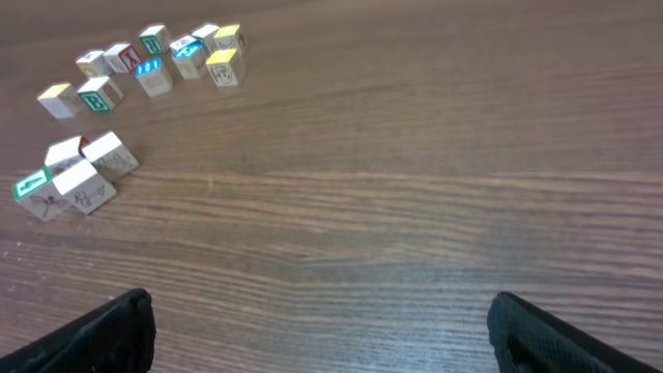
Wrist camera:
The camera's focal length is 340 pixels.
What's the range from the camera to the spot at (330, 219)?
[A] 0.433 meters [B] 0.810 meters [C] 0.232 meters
C
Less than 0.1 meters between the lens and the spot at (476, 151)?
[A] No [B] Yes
A
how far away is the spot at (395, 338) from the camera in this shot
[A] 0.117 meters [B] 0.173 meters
B
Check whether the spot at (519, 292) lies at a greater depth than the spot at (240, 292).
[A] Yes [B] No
B
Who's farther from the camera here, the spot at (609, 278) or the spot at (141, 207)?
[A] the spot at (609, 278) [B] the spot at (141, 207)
B
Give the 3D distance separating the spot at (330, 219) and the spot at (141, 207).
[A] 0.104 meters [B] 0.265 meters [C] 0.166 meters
C
